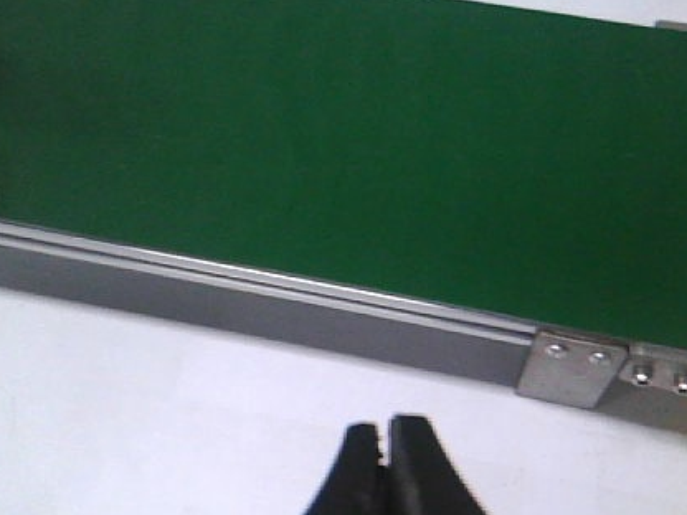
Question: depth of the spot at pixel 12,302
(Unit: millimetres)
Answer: Roughly 384 mm.

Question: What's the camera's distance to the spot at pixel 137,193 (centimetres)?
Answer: I'd say 32 cm.

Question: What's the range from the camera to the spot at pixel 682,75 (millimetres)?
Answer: I'd estimate 338 mm.

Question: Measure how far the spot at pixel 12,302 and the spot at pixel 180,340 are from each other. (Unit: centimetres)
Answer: approx 8 cm

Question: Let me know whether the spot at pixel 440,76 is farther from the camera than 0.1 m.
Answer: Yes.

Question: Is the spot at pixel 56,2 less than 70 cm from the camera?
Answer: Yes.

